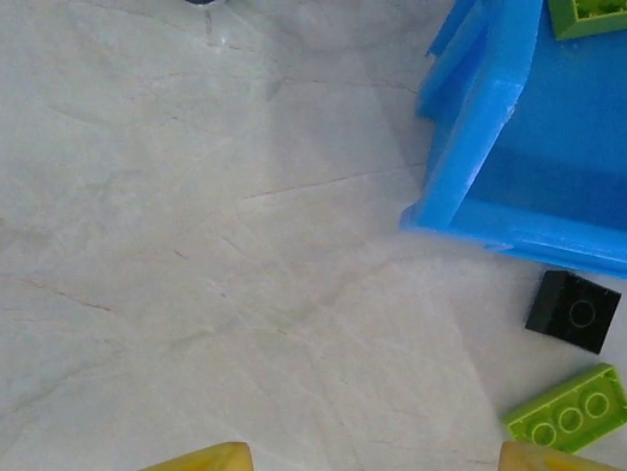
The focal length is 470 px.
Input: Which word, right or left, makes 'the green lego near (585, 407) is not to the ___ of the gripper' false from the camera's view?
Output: Right
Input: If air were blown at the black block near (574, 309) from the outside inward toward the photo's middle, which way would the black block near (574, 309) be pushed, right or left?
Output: Left
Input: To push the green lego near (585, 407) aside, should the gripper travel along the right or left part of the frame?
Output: Right
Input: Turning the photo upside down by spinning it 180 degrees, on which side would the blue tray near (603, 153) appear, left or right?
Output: Left
